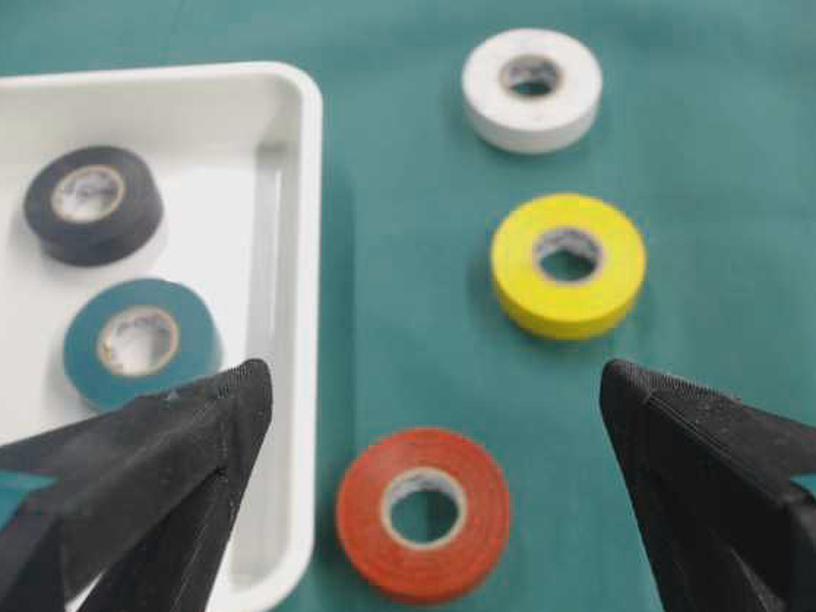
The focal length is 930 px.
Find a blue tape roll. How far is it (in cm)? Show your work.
Pixel: (157, 303)
Edge pixels: (64, 365), (208, 313)
Span in the image = sqrt((208 - 64)^2 + (365 - 313)^2) = 153 px
Physical span: about 7.0 cm
Distance = focal length * physical span / span in the image = 930 * 7.0 / 153 = 42.5 cm
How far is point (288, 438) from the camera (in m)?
0.403
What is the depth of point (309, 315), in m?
0.421
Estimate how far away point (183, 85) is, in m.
0.491
